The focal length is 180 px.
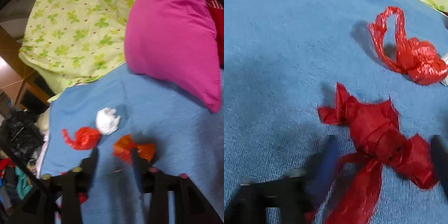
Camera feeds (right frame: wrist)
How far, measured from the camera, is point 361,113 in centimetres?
15.0

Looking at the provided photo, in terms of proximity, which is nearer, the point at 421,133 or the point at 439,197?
the point at 439,197

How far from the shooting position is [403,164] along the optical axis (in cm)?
13.4

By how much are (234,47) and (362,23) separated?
201mm

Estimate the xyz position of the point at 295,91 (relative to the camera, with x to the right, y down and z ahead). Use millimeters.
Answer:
(-41, -20, 174)

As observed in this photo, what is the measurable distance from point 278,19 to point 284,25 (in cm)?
1.7

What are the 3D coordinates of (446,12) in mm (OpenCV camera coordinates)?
(456, -434, 560)

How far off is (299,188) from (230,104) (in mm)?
119

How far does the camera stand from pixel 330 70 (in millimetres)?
198

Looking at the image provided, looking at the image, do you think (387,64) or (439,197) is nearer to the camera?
(439,197)

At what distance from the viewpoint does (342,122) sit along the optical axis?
6.59 inches

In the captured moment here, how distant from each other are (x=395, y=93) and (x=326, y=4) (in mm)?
198

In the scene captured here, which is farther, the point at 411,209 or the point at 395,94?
the point at 395,94

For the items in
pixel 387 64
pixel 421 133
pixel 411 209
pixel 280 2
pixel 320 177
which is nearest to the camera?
pixel 320 177

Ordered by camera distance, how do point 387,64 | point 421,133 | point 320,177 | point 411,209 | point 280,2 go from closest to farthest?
point 320,177
point 411,209
point 421,133
point 387,64
point 280,2

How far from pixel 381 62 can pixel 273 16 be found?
0.568ft

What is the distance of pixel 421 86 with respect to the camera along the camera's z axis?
0.727 ft

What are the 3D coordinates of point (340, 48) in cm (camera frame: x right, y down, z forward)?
(0.4, -8.2, 22.0)

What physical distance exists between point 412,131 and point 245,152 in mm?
169

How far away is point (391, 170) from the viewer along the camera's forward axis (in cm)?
15.6

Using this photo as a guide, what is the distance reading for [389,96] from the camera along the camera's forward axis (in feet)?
0.65

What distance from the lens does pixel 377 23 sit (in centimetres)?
19.9

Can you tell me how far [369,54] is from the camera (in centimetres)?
22.7
